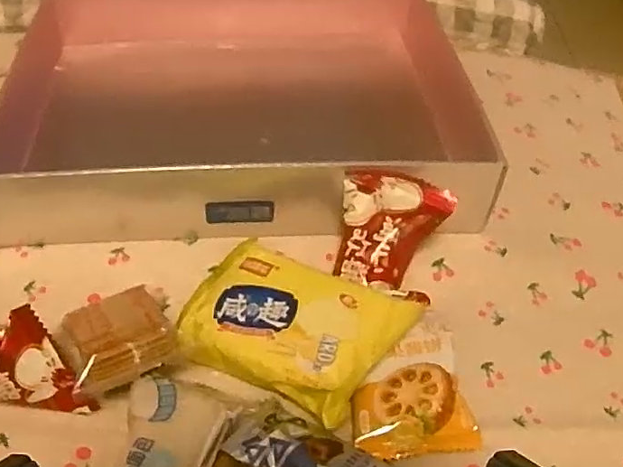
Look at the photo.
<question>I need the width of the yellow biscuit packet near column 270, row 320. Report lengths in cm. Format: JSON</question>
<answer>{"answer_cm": 5.4}</answer>
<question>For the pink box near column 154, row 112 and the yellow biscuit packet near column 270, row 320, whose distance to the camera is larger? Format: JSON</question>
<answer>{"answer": "pink box"}</answer>
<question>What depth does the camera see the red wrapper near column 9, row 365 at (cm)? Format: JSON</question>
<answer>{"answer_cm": 24.7}</answer>
